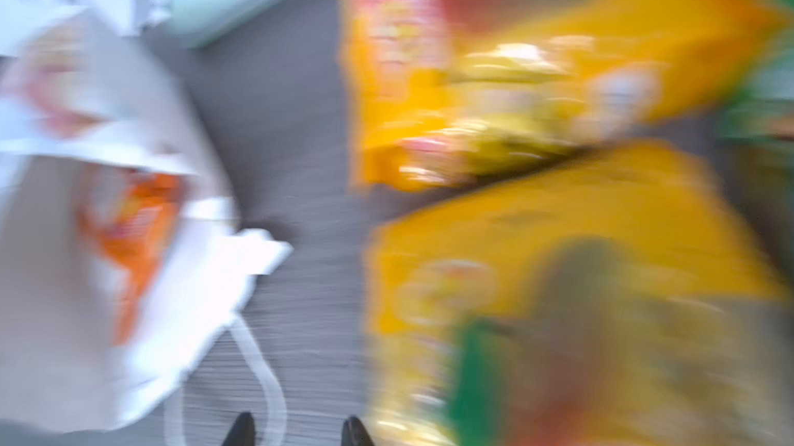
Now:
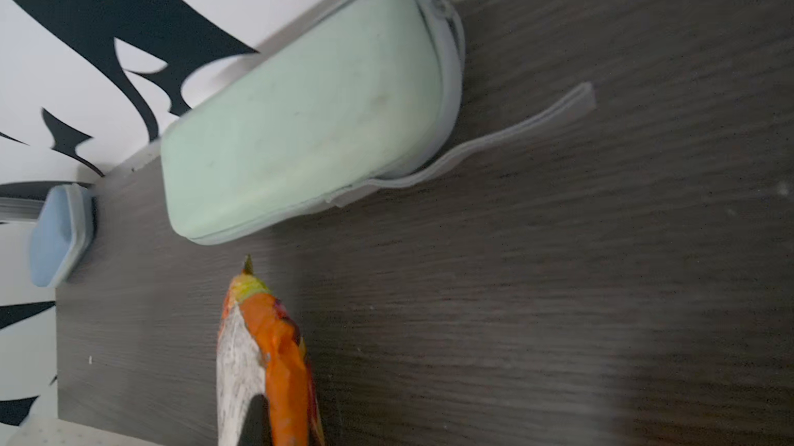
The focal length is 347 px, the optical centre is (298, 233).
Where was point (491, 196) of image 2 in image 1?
out of view
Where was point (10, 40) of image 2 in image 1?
out of view
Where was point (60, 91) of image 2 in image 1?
out of view
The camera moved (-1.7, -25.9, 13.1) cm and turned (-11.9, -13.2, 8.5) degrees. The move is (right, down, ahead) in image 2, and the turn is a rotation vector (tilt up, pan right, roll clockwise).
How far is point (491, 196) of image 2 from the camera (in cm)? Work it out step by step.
Match in image 1: out of view, so can't triangulate
Depth by eye ≈ 13.0 cm
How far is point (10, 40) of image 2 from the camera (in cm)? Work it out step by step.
Match in image 1: out of view, so can't triangulate
Depth by eye ≈ 22.6 cm
